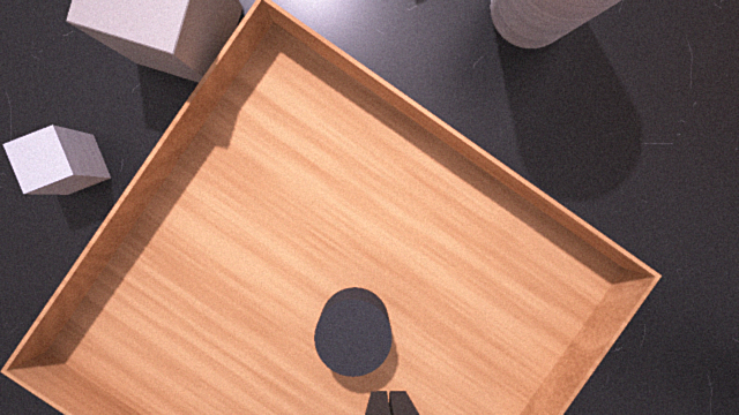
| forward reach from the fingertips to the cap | 5.2 centimeters |
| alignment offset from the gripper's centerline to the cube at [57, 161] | Left: 17.0 centimeters and up: 10.2 centimeters |
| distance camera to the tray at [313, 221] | 21.4 centimeters |
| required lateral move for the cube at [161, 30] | Left |
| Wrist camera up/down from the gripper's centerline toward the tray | Up |
